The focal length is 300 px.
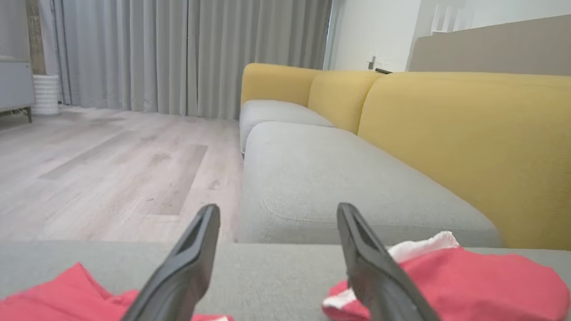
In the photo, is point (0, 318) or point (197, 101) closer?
point (0, 318)

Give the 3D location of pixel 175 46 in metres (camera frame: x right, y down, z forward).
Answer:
(-1.193, -1.237, 3.297)

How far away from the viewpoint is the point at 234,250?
1.206 ft

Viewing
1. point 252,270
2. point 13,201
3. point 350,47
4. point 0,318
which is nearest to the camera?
point 0,318

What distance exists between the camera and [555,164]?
2.049 feet

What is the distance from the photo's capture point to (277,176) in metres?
0.727

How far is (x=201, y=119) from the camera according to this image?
3.389m

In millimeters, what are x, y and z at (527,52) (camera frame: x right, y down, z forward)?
(854, -381, 1073)

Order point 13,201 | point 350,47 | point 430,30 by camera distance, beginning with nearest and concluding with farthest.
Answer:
point 13,201, point 430,30, point 350,47

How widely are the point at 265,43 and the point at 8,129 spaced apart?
2500 mm

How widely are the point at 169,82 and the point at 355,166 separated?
10.087ft

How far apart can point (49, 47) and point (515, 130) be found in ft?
12.804

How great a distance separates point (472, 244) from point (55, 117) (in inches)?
126.02

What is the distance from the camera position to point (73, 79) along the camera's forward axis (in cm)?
319.2

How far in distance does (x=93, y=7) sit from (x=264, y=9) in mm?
1773

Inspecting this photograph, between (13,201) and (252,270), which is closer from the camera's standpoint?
(252,270)

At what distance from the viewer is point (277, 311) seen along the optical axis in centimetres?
26.2

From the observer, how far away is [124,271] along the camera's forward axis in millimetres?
305

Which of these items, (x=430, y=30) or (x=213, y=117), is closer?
(x=430, y=30)

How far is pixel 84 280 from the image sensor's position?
0.221m

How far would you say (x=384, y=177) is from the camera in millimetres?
775

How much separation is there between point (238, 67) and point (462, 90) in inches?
112.20

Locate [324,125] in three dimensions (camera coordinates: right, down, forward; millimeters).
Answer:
(226, -201, 1745)
